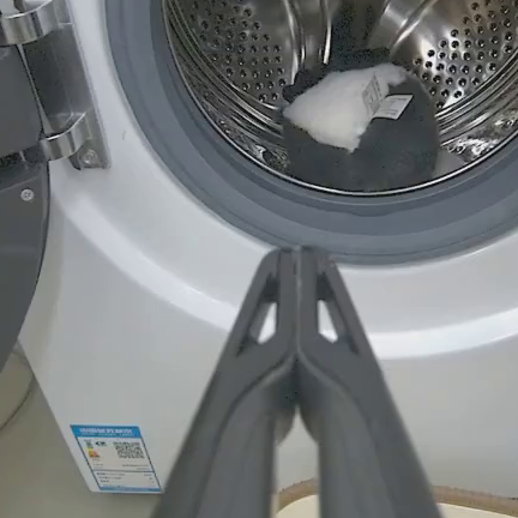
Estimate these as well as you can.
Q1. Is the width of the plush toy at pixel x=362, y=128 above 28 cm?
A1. No.

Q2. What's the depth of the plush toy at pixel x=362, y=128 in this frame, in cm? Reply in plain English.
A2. Along the camera's viewing axis, the plush toy at pixel x=362, y=128 is 50 cm out.

